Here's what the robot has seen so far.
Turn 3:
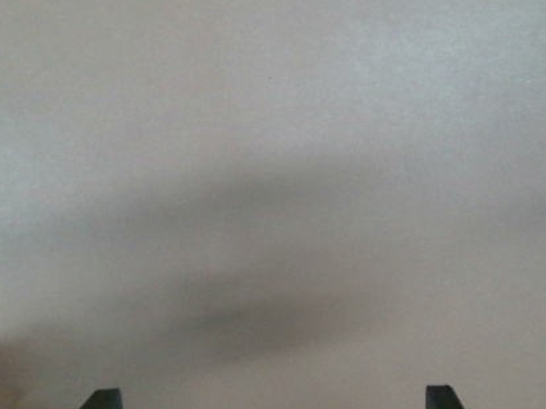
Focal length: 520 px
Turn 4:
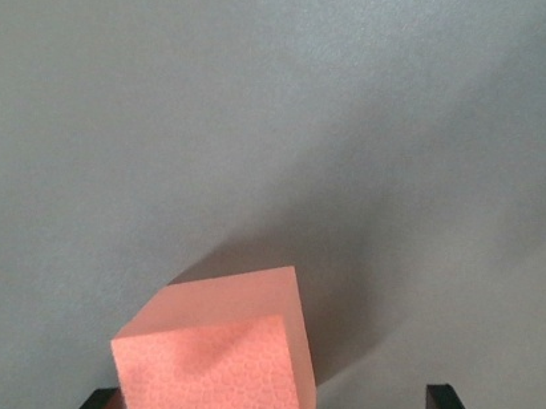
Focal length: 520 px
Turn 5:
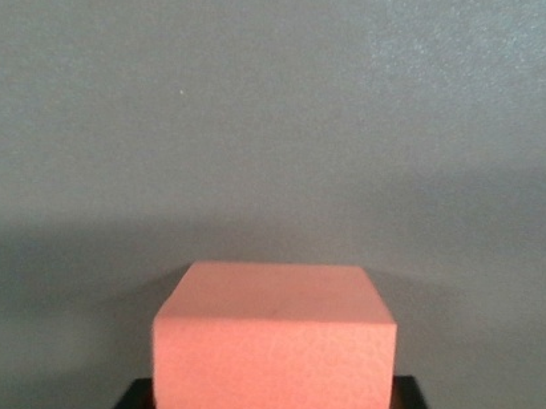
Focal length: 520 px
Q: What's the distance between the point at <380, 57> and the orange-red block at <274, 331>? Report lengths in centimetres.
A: 10.3
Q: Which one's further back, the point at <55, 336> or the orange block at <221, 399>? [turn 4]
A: point at <55, 336>
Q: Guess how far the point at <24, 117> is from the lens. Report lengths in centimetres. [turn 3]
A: 36.3
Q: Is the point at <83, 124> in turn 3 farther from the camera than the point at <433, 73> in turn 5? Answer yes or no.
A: Yes.
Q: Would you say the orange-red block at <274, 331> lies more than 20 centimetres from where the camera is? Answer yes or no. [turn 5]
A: No.
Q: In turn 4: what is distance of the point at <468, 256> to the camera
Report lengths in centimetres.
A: 21.9
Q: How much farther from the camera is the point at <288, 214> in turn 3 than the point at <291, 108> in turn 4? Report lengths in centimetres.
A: 13.0
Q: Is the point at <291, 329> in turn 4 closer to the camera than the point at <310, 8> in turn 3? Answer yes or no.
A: Yes.
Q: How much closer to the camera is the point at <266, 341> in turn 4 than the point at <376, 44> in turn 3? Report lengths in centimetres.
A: 15.6
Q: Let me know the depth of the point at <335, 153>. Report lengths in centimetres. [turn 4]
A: 21.9
